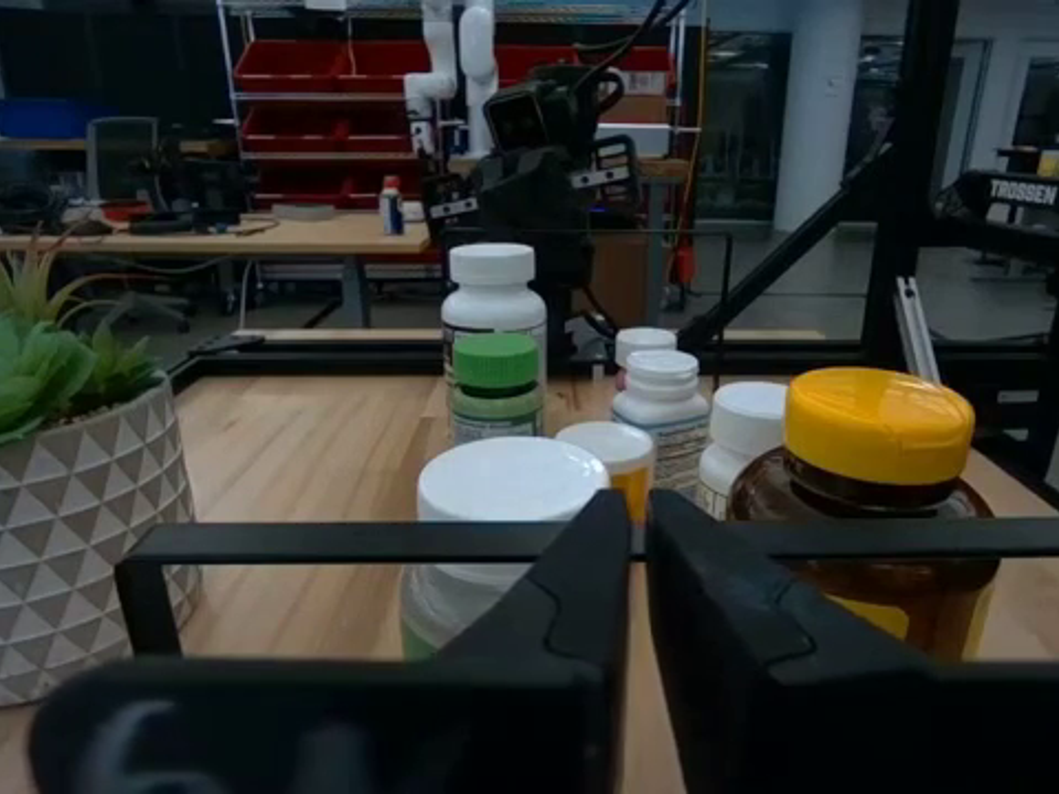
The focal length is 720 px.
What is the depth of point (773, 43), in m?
4.930
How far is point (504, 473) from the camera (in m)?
0.185
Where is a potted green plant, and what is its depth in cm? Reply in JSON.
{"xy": [27, 440], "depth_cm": 28.7}
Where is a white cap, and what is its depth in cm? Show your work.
Location: (486, 263)
Edge pixels: (451, 264), (535, 264)
Size in the image = 535 - 451 = 84 px
Real size ≈ 5.0 cm
Depth = focal length · real size / size in the image = 720 · 5.0 / 84 = 42.9 cm
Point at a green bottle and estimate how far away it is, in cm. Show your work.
Location: (497, 395)
Edge pixels: (454, 390), (538, 385)
Size in the image = √((538 - 454)² + (390 - 385)²) = 84 px
Real size ≈ 4.2 cm
Depth = focal length · real size / size in the image = 720 · 4.2 / 84 = 36.0 cm
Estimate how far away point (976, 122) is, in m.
4.944
